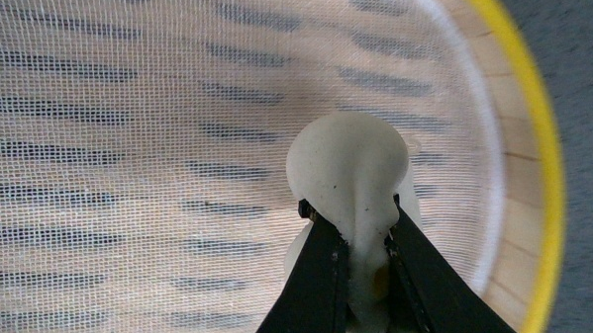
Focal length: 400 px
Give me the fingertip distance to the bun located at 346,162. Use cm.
2.2
